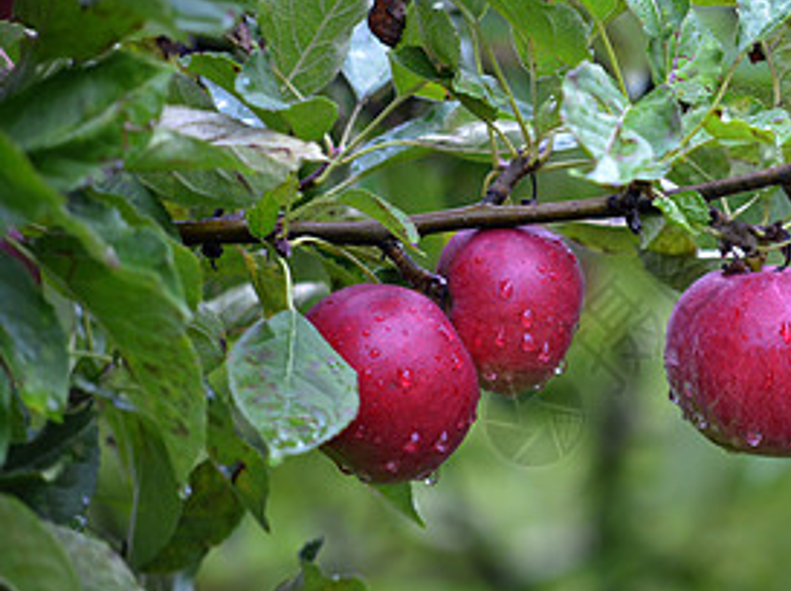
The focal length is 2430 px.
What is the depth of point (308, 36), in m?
0.819
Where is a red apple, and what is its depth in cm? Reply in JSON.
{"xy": [780, 360], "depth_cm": 83.9}
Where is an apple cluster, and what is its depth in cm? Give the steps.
Location: (450, 346)
Opposite edges: (325, 450), (566, 247)
Span in pixels = sqrt((566 - 325)**2 + (450 - 247)**2) = 315 px
Real span ~ 10.5 cm
Depth = focal length * real span / span in pixels = 2430 * 10.5 / 315 = 81.0 cm
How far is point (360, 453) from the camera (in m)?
0.803
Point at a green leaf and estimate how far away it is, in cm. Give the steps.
Location: (137, 314)
Opposite edges: (85, 198), (201, 450)
Span in pixels = sqrt((201 - 85)**2 + (450 - 198)**2) = 277 px
Real span ~ 8.0 cm
Depth = focal length * real span / span in pixels = 2430 * 8.0 / 277 = 70.2 cm
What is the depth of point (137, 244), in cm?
68.2
